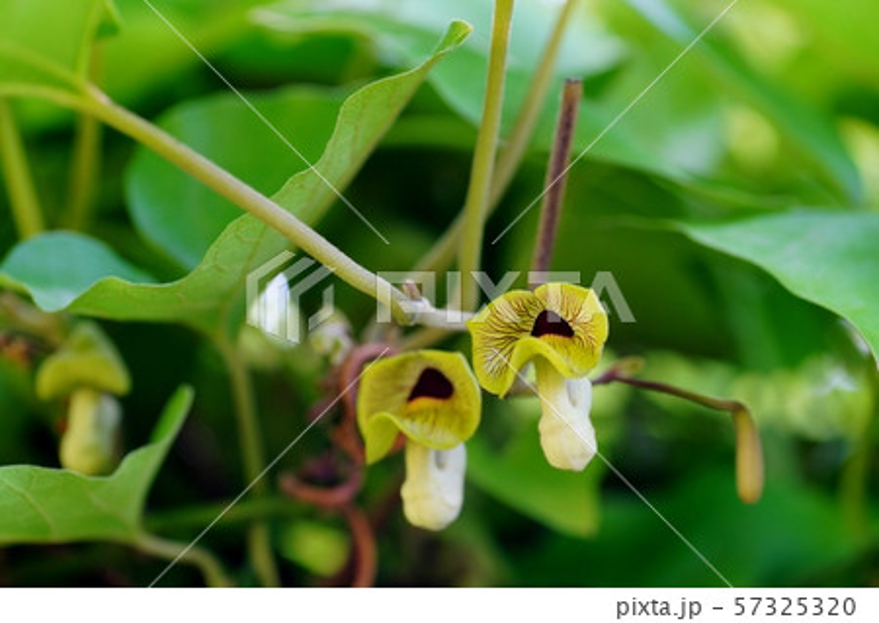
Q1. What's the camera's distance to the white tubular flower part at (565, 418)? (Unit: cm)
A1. 28.5

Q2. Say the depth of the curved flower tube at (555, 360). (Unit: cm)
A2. 28.4

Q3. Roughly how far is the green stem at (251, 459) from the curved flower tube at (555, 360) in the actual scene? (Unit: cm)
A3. 10.0

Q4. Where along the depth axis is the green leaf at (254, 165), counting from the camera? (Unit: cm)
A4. 36.2

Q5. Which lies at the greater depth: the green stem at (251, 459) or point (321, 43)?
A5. point (321, 43)

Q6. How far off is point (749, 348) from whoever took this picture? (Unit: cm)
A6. 44.1

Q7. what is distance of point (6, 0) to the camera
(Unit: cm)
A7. 34.6

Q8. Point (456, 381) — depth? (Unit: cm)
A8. 29.7

